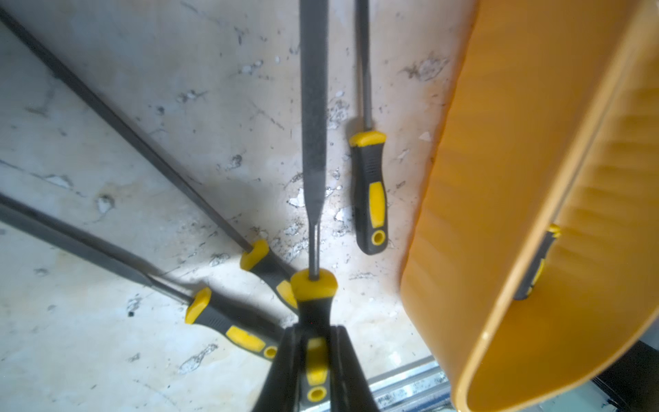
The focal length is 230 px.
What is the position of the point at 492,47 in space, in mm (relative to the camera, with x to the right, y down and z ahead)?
(74, -63, 97)

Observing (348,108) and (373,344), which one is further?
(373,344)

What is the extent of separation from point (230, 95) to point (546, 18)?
11.5 centimetres

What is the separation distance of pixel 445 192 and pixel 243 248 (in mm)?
110

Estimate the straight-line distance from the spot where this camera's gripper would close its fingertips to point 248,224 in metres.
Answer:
0.060

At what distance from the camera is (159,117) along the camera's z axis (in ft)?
0.299

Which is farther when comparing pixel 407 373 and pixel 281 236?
pixel 407 373

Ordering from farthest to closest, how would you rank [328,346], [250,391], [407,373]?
[407,373] > [250,391] > [328,346]

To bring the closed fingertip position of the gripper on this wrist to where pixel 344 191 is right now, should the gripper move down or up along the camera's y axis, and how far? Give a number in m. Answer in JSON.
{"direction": "up", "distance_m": 0.059}

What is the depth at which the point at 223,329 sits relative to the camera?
4.73 inches

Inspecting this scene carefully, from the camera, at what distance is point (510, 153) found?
8.6 centimetres

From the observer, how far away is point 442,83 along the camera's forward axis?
0.120 m

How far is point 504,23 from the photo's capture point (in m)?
0.092

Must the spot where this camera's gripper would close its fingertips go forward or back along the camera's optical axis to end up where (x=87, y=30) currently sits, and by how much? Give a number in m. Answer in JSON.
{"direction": "back", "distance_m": 0.018}

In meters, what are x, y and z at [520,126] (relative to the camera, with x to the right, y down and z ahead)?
(0.073, -0.027, 0.083)

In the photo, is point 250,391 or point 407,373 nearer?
point 250,391

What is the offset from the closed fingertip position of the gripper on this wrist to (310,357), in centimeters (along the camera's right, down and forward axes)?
(-0.3, -0.4, -1.9)

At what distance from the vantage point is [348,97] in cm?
10.9

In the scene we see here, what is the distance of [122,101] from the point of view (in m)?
0.086

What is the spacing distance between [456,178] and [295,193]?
8.1 cm

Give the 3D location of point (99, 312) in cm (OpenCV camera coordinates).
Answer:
(-10.7, 4.8, 11.2)

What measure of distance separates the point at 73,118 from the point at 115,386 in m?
0.136

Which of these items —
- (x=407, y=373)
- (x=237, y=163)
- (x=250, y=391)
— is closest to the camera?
(x=237, y=163)

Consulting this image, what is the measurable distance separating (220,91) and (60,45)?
50mm

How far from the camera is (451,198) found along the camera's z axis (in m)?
0.116

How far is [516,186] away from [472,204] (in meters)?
0.021

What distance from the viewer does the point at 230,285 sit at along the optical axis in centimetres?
12.7
